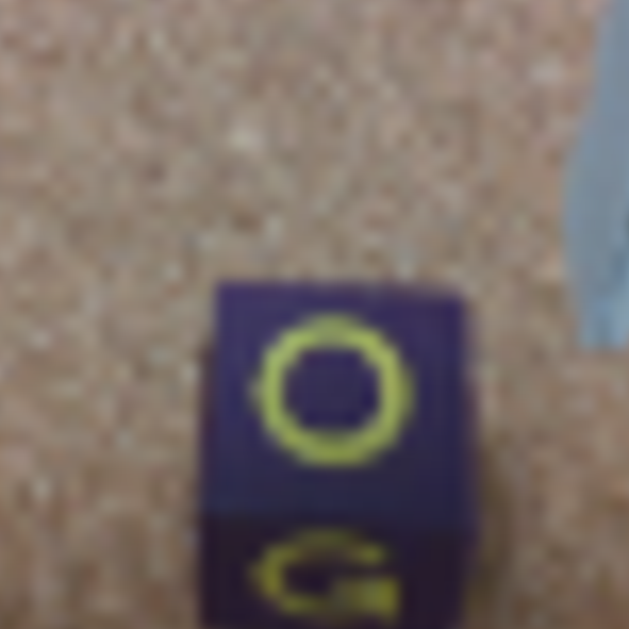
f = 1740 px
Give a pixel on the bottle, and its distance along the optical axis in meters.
There isn't a bottle in this view.
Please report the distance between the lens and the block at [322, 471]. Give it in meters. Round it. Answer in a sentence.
I'd estimate 0.22 metres.
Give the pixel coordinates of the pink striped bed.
No pink striped bed in view, so I can't say.
